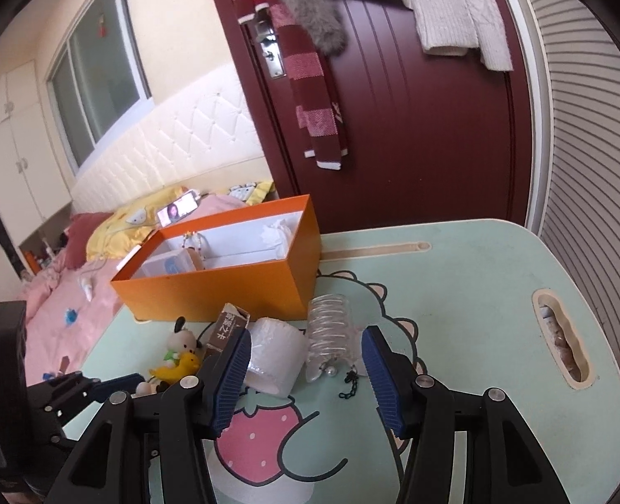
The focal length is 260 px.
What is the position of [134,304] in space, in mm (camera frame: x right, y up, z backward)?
(-214, -61, -253)

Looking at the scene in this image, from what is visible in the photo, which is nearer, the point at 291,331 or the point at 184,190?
the point at 291,331

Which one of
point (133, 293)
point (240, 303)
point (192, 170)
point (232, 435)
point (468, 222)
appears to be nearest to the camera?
point (232, 435)

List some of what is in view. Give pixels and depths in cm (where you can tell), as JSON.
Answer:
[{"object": "mint table", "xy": [471, 316], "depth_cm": 17.3}, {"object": "clear clip", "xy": [333, 330]}, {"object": "dark red door", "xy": [409, 130], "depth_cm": 59.1}, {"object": "tape roll", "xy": [275, 359], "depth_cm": 14.2}]

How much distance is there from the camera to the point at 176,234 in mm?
338

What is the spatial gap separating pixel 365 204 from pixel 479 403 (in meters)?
0.738

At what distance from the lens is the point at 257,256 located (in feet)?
1.060

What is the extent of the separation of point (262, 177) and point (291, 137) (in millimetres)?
176

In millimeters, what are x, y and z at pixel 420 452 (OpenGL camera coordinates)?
(28, -48, -43)

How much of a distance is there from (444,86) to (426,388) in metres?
0.698

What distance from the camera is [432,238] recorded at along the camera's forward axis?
0.271 m

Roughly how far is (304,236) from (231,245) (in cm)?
14.2

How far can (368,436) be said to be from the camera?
4.81 inches

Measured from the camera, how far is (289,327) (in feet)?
0.534

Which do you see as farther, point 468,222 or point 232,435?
point 468,222

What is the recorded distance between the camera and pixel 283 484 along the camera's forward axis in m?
0.104

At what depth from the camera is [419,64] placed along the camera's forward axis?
473 millimetres

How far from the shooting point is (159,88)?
696mm
